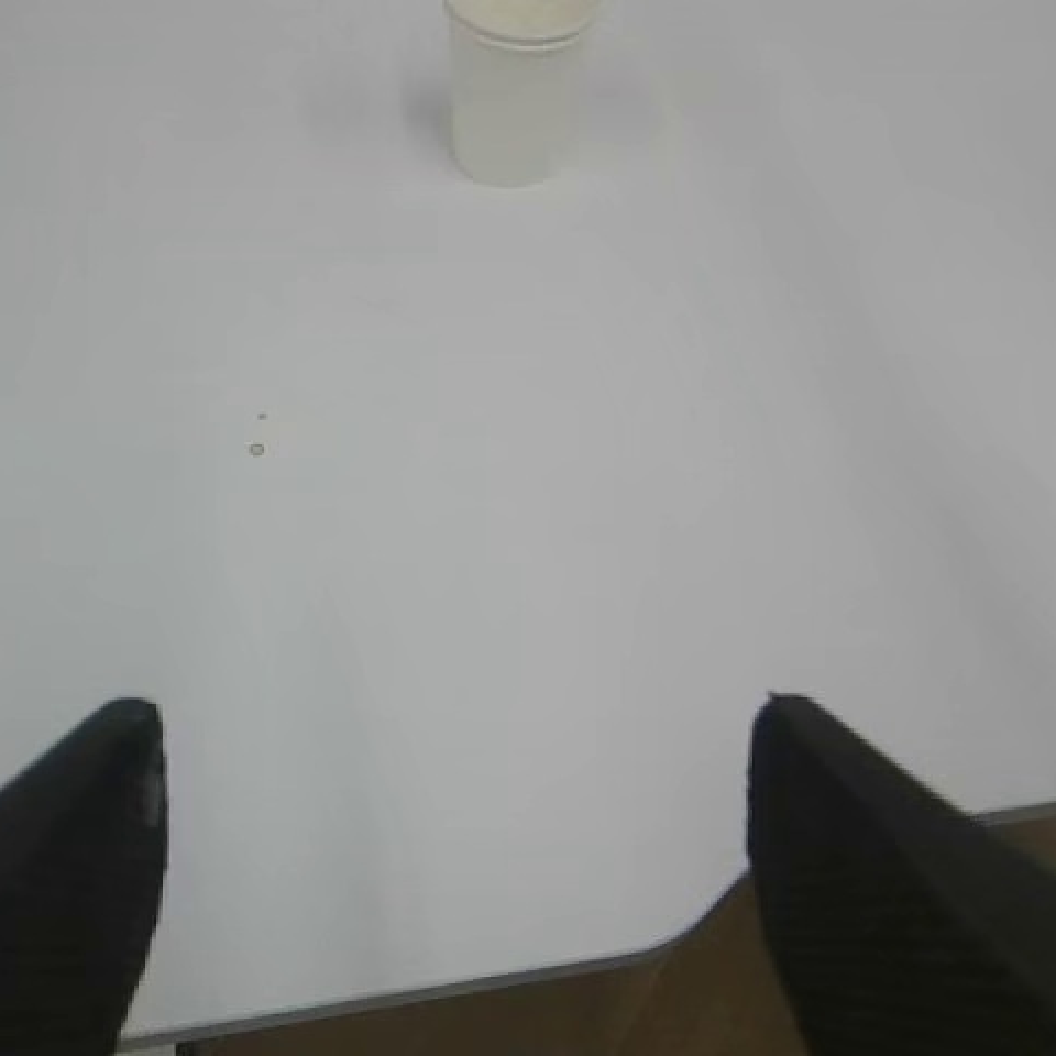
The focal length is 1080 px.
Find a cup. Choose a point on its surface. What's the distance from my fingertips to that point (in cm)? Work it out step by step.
Where the fingertips would meet: pixel (458, 777), depth ≈ 12.0 cm
Cup: pixel (513, 91), depth ≈ 49.6 cm
Forward = object depth − fingertip depth = 49.6 − 12.0 = 37.6 cm
Right of the fingertips ≈ 3.2 cm
Down from the fingertips ≈ -21.5 cm
Distance = √(forward² + right² + down²) = √(37.6² + 3.2² + (-21.5)²) = 43.4 cm
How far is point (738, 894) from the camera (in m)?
0.352
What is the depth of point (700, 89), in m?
0.600
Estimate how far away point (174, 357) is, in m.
0.470
